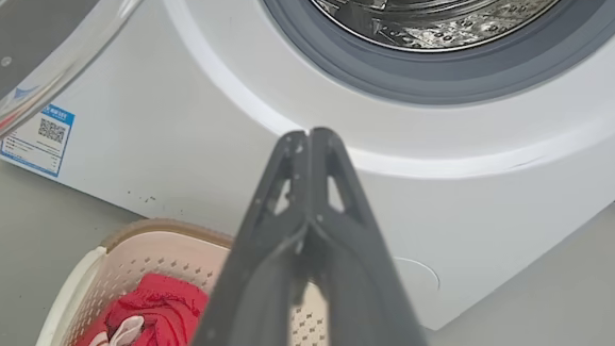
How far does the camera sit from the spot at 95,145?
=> 57.4 cm
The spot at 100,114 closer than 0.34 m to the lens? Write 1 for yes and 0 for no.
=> 0
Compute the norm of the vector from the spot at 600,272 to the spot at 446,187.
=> 74.1 cm
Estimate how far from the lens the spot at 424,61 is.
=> 50.3 cm
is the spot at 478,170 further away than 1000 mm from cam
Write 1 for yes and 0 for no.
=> 0
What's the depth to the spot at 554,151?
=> 51.3 cm
